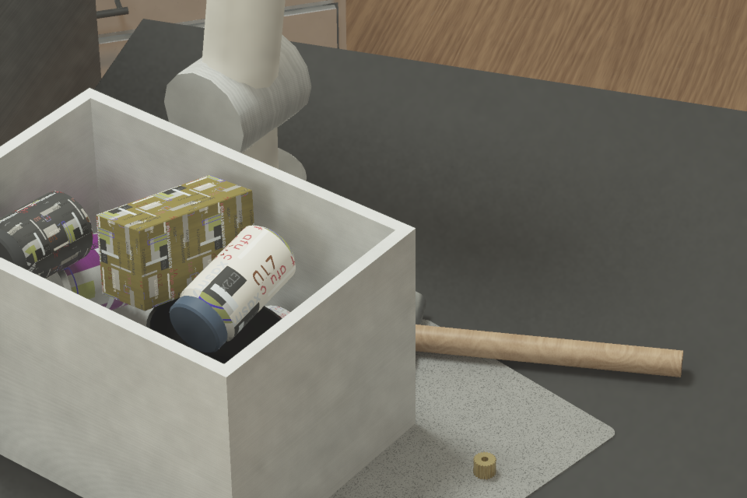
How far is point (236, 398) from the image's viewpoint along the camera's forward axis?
8.059ft

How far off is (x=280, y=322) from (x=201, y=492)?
166 mm

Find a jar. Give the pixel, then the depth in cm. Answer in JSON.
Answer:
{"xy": [233, 289], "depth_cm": 257.3}

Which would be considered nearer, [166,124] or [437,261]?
[166,124]

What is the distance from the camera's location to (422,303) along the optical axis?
2841 millimetres

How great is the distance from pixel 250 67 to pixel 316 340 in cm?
43.1

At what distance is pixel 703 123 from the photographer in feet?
10.261

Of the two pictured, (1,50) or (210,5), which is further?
(1,50)

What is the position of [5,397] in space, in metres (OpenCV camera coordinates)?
(-0.327, 0.132, 2.647)

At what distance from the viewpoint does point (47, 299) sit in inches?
99.76

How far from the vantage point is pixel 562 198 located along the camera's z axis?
3018mm

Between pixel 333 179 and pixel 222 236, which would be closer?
pixel 222 236

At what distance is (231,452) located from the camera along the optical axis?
8.140 ft

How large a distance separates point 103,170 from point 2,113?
0.334m

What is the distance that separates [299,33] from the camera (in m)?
4.409

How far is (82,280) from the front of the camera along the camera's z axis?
2.739 m

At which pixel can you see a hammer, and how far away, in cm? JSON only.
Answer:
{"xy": [544, 348], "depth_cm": 278.0}

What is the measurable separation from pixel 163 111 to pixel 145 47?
0.130 m

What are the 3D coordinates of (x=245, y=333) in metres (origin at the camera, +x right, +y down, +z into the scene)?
(-0.114, 0.075, 2.639)
